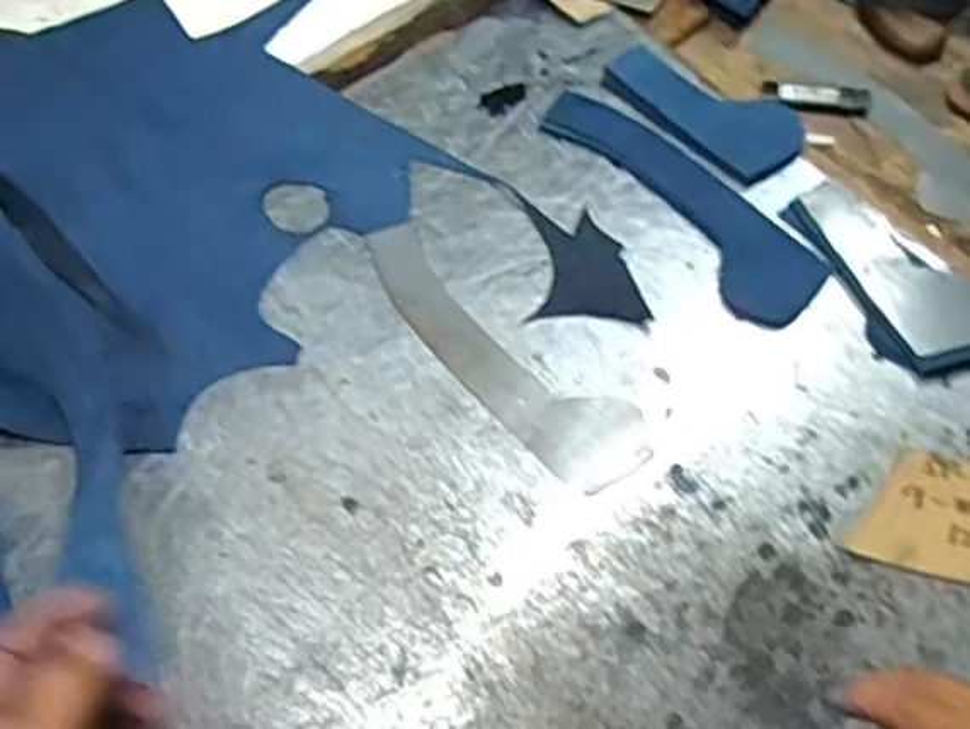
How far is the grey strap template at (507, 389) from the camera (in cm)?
62.0
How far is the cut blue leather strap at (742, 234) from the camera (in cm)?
67.3
